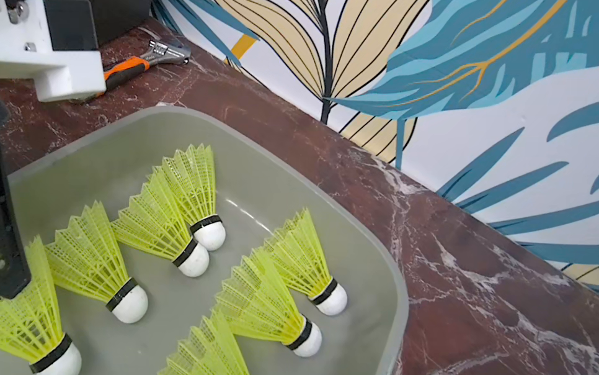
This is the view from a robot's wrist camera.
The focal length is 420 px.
camera-to-spot at (526, 169) minus camera-to-spot at (570, 352), in m?
approx. 0.094 meters
From this vantage point, how far off is the shuttlecock @ (30, 329), in m?
approx. 0.209 meters
Tell me how far into the scene the spot at (253, 367) sits, measured from the camera. Report lengths in m.
approx. 0.301 meters
